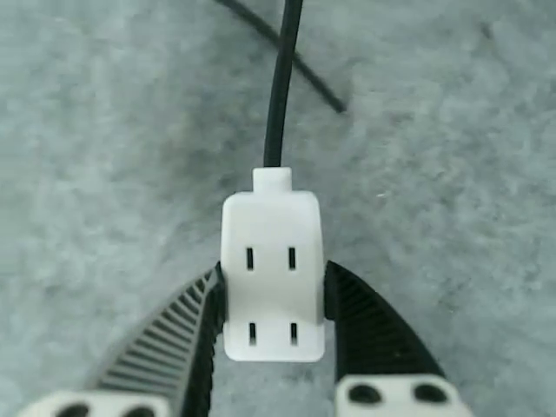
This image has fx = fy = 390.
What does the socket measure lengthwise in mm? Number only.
59

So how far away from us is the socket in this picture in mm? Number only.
117

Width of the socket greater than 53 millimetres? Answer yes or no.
No

